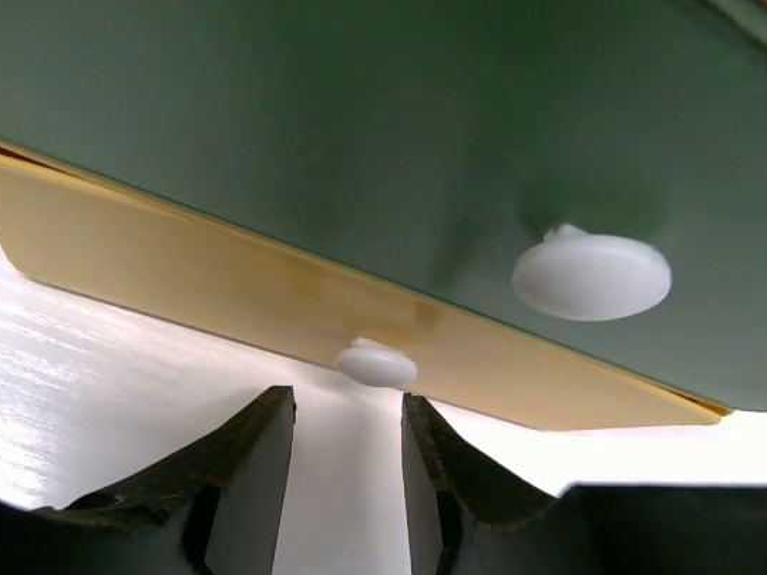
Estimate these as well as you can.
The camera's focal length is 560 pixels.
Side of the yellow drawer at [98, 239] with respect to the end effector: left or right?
left
